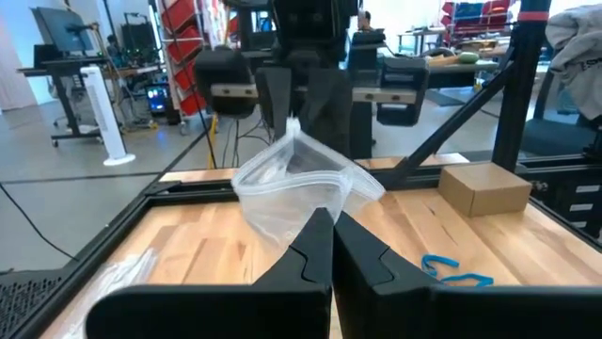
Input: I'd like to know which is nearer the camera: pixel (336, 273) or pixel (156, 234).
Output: Closer: pixel (336, 273)
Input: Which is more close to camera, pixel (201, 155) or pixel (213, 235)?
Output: The closer one is pixel (213, 235).
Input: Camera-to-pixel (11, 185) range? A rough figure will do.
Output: 284 centimeters.
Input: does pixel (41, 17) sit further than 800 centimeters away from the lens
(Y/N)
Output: N
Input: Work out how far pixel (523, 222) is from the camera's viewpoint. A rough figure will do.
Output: Approximately 49 centimeters.
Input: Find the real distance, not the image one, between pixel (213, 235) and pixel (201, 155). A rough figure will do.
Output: About 289 centimeters apart.
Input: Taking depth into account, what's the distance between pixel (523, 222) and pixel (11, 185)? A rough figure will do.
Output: 389 centimeters
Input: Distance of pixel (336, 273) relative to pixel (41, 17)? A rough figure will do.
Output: Roughly 473 centimeters.
